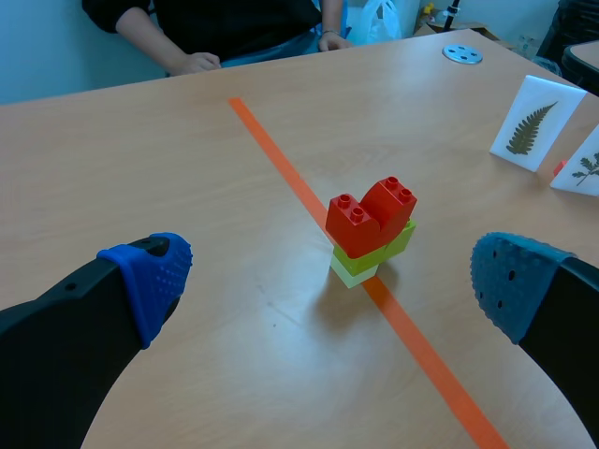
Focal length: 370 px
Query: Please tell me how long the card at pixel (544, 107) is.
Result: I'd put the card at pixel (544, 107) at 4.1 inches.
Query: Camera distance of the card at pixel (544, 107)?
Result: Its depth is about 17.1 inches.
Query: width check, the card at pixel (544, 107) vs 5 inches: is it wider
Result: No.
